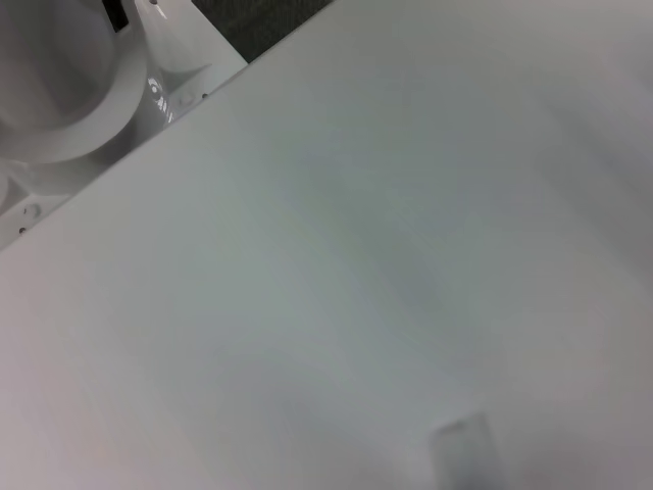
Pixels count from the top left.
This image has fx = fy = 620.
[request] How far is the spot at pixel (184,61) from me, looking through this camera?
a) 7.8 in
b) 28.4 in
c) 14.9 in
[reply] b)
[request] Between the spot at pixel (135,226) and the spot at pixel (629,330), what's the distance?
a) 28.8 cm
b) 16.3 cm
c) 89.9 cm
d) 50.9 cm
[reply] b)
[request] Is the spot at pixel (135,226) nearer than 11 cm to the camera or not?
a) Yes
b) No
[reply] b)
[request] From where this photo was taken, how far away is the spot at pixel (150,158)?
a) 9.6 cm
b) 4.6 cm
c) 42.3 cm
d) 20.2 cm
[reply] d)
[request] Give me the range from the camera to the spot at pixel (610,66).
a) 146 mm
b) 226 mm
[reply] b)
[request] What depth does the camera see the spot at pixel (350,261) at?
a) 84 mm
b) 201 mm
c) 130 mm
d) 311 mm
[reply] b)
